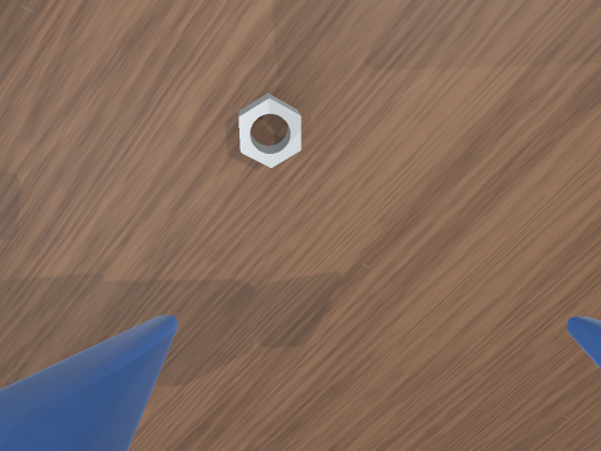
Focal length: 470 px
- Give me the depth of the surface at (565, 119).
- around 22.5 cm
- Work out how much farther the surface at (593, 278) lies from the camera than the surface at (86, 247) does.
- around 4.2 cm
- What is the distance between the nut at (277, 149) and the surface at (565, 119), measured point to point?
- around 13.8 cm
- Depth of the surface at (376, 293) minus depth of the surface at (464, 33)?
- around 5.0 cm
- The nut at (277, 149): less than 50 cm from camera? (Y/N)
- Y
